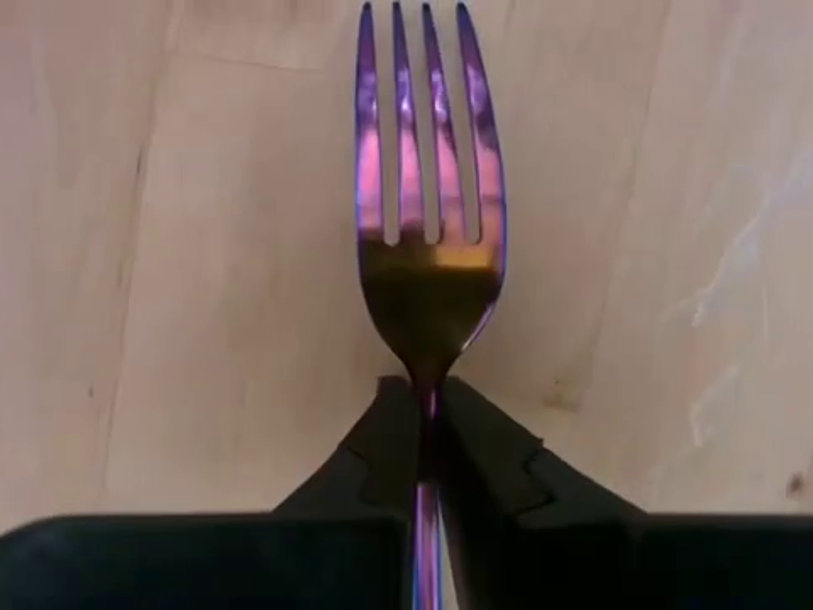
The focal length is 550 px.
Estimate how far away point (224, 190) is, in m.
0.114
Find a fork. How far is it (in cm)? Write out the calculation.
Position in the image: (432, 282)
Opposite edges: (368, 305), (493, 305)
Size in the image = 493 − 368 = 125 px
Real size ≈ 2.2 cm
Depth = focal length × real size ÷ size in the image = 550 × 2.2 ÷ 125 = 9.7 cm
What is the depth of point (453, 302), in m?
0.097
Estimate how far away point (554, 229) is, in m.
0.111
